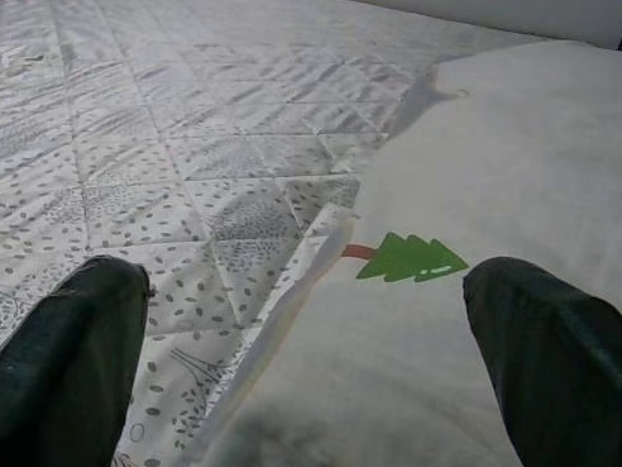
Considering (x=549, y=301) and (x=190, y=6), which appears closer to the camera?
(x=549, y=301)

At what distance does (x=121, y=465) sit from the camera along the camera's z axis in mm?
278

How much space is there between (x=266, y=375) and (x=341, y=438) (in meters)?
0.043

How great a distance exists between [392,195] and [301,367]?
0.127m

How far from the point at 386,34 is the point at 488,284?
1144 mm

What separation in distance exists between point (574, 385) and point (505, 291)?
0.023m

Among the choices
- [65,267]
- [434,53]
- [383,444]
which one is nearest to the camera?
[383,444]

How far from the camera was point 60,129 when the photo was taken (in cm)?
58.8

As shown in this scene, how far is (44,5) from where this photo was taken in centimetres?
103.2

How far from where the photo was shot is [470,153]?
31.5cm

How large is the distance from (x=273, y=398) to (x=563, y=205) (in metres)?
0.163

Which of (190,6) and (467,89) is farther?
(190,6)

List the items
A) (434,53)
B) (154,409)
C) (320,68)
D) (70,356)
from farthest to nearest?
1. (434,53)
2. (320,68)
3. (154,409)
4. (70,356)

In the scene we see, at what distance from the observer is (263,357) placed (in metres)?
0.238

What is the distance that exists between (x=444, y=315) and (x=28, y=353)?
0.180 metres

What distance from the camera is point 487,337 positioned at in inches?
4.00

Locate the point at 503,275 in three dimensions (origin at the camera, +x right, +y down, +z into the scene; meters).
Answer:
(0.034, 0.008, 0.095)

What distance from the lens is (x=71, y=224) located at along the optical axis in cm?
44.1

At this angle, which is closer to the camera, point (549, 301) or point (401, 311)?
point (549, 301)

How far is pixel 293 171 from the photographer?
586 millimetres

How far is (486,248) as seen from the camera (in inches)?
9.46

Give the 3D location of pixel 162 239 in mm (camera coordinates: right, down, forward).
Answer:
(-130, 6, 443)

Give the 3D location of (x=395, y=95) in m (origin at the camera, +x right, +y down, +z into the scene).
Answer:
(0.133, -0.219, 0.837)
